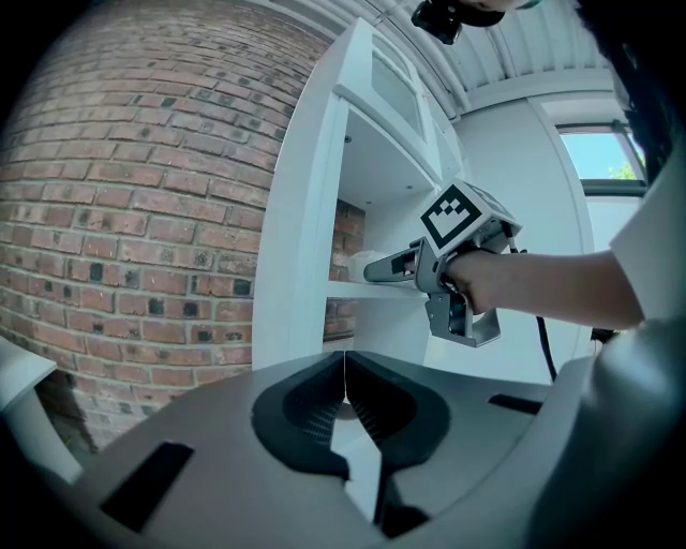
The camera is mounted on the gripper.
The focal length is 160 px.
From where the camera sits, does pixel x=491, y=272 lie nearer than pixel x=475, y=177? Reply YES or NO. YES
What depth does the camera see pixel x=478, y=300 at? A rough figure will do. Approx. 13 cm
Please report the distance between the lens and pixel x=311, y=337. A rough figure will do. Approx. 14 cm
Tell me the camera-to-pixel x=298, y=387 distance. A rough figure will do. Approx. 6 cm
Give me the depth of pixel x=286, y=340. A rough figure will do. Approx. 14 cm
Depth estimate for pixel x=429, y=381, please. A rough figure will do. Approx. 6 cm
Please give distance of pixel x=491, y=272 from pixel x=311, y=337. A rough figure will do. Approx. 18 cm
